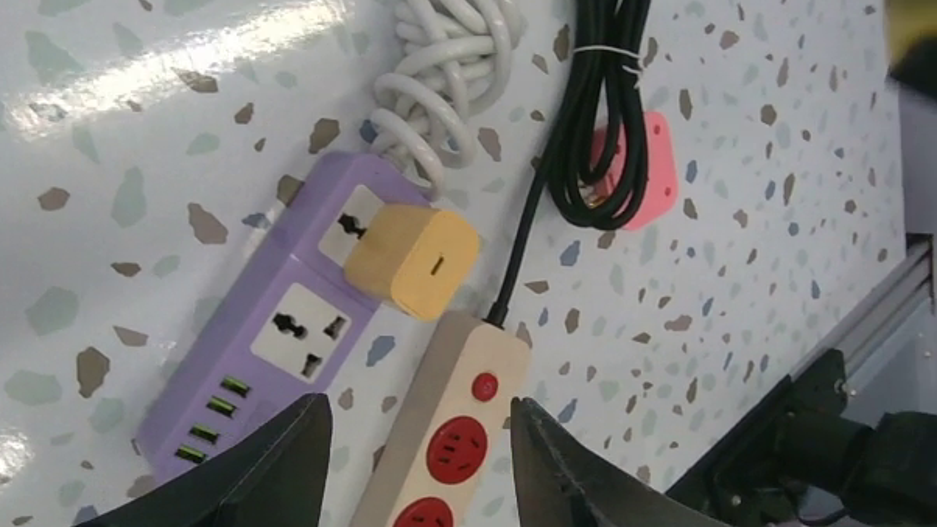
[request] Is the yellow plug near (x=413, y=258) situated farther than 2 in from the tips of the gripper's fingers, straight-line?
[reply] Yes
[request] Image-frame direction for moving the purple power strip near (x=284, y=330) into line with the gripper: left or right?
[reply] Right
